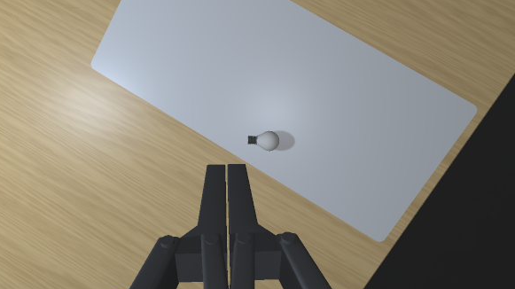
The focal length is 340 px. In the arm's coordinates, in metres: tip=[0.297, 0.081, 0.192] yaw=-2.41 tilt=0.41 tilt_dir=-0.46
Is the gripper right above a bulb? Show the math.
Bulb: pixel (265, 140)
Going straight down, the gripper lands at: (259, 130)
Offset right in the image ≈ 0.008 m
Offset up in the image ≈ -0.012 m
Image right, in the arm's axes = (cos(yaw), sin(yaw)) = (cos(-2.41), sin(-2.41)) = (-0.744, -0.668)
Image up, in the arm's axes = (-sin(yaw), cos(yaw)) = (0.668, -0.744)
Move = offset right × image right + offset up × image up = 0.008 × (-0.744, -0.668) + (-0.012) × (0.668, -0.744) = (-0.014, 0.004) m
New position = tip + move = (0.297, 0.081) + (-0.014, 0.004) = (0.283, 0.085) m
Length of the move = √((-0.014)² + 0.004²) = 0.015 m
Lined up (within 0.02 m)? 0.015 < 0.02, so yes
